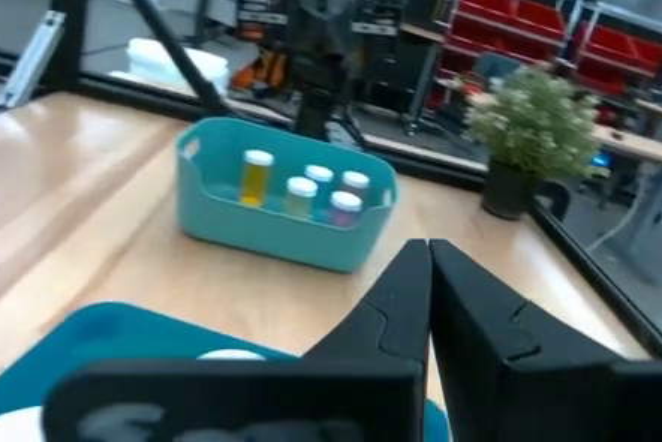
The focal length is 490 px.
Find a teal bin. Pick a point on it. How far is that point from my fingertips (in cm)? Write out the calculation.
Where the fingertips would meet: pixel (424, 257), depth ≈ 10.9 cm
Teal bin: pixel (277, 235), depth ≈ 42.1 cm
Ahead = object depth - fingertip depth = 42.1 - 10.9 = 31.2 cm
Right of the fingertips ≈ -9.7 cm
Down from the fingertips ≈ 3.5 cm
Straight-line distance = sqrt(ahead^2 + right^2 + down^2) = sqrt(31.2^2 + (-9.7)^2 + 3.5^2) = 32.9 cm
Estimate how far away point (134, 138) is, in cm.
60.5
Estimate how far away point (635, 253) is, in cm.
330.3
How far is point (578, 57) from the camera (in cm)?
454.4
